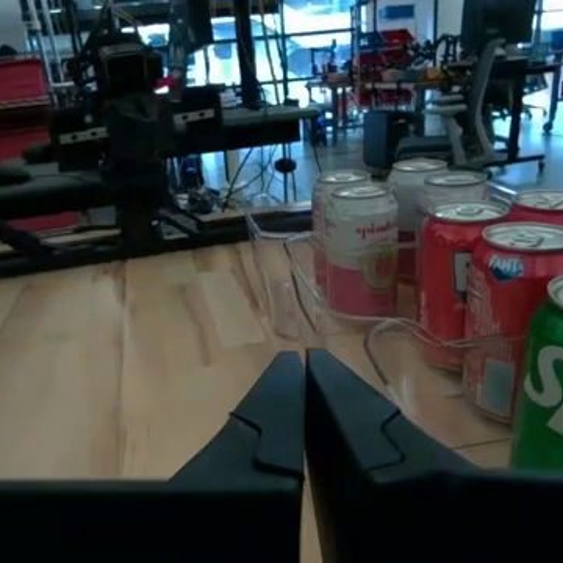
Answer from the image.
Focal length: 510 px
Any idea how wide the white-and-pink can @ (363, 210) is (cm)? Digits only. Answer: 6.2
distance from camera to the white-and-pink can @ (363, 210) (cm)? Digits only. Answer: 44.1
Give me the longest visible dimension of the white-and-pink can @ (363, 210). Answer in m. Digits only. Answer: 0.119
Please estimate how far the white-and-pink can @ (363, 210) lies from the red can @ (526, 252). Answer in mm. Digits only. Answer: 163
